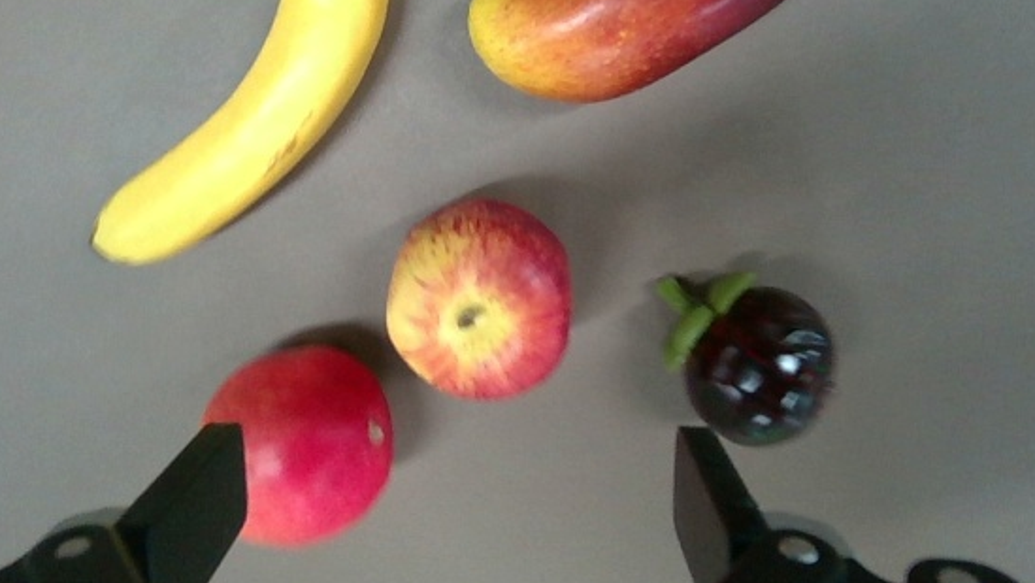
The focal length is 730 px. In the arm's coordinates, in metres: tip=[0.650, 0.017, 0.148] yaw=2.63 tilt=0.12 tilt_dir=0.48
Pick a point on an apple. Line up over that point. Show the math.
Apple: pixel (481, 280)
Spot straight below the gripper: (494, 315)
Gap right in the picture ≈ -0.004 m
Gap up in the picture ≈ 0.014 m
Picture right, in the arm's axes = (cos(yaw), sin(yaw)) = (cos(2.63), sin(2.63)) = (-0.872, 0.490)
Picture up, in the arm's axes = (-sin(yaw), cos(yaw)) = (-0.490, -0.872)
Move = gap right × picture right + gap up × picture up = -0.004 × (-0.872, 0.490) + 0.014 × (-0.490, -0.872) = (-0.003, -0.014) m
Target = tip + move = (0.650, 0.017) + (-0.003, -0.014) = (0.647, 0.003) m
Distance to move = √((-0.003)² + (-0.014)²) = 0.014 m
Lined up before moving (within 0.02 m)? 0.014 < 0.02, so yes
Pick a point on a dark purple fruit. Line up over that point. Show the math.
Dark purple fruit: pixel (756, 349)
Spot straight below the gripper: (494, 315)
Gap right in the picture ≈ 0.095 m
Gap up in the picture ≈ -0.018 m
Picture right, in the arm's axes = (cos(yaw), sin(yaw)) = (cos(2.63), sin(2.63)) = (-0.872, 0.490)
Picture up, in the arm's axes = (-sin(yaw), cos(yaw)) = (-0.490, -0.872)
Move = gap right × picture right + gap up × picture up = 0.095 × (-0.872, 0.490) + (-0.018) × (-0.490, -0.872) = (-0.074, 0.062) m
Target = tip + move = (0.650, 0.017) + (-0.074, 0.062) = (0.576, 0.079) m
Distance to move = √((-0.074)² + 0.062²) = 0.097 m
Lined up before moving (within 0.02 m)? 0.097 ≥ 0.02, so no
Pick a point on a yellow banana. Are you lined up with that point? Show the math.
Yellow banana: pixel (304, 76)
Spot straight below the gripper: (494, 315)
Gap right in the picture ≈ -0.070 m
Gap up in the picture ≈ 0.084 m
Picture right, in the arm's axes = (cos(yaw), sin(yaw)) = (cos(2.63), sin(2.63)) = (-0.872, 0.490)
Picture up, in the arm's axes = (-sin(yaw), cos(yaw)) = (-0.490, -0.872)
Move = gap right × picture right + gap up × picture up = -0.070 × (-0.872, 0.490) + 0.084 × (-0.490, -0.872) = (0.020, -0.108) m
Target = tip + move = (0.650, 0.017) + (0.020, -0.108) = (0.670, -0.091) m
Distance to move = √(0.020² + (-0.108)²) = 0.110 m
Lined up (within 0.02 m)? 0.110 ≥ 0.02, so no
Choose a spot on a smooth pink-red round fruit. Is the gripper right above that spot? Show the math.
Smooth pink-red round fruit: pixel (308, 406)
Spot straight below the gripper: (494, 315)
Gap right in the picture ≈ -0.073 m
Gap up in the picture ≈ -0.040 m
Picture right, in the arm's axes = (cos(yaw), sin(yaw)) = (cos(2.63), sin(2.63)) = (-0.872, 0.490)
Picture up, in the arm's axes = (-sin(yaw), cos(yaw)) = (-0.490, -0.872)
Move = gap right × picture right + gap up × picture up = -0.073 × (-0.872, 0.490) + (-0.040) × (-0.490, -0.872) = (0.083, -0.001) m
Target = tip + move = (0.650, 0.017) + (0.083, -0.001) = (0.733, 0.016) m
Distance to move = √(0.083² + (-0.001)²) = 0.083 m
Lined up (within 0.02 m)? 0.083 ≥ 0.02, so no
